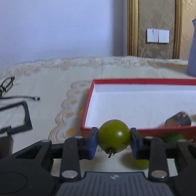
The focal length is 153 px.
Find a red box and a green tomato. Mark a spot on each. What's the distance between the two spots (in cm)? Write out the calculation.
Red box: at (159, 131), depth ≈ 20.4 cm
Green tomato: at (114, 136), depth ≈ 12.7 cm
Offset across the image ≈ 6.7 cm
Depth offset = 20.4 − 12.7 = 7.7 cm
Straight-line distance = √(offset across the image² + depth offset²) = √(6.7² + 7.7²) = 10.2 cm
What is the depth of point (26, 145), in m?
0.207
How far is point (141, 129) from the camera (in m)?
0.203
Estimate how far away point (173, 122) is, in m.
0.221
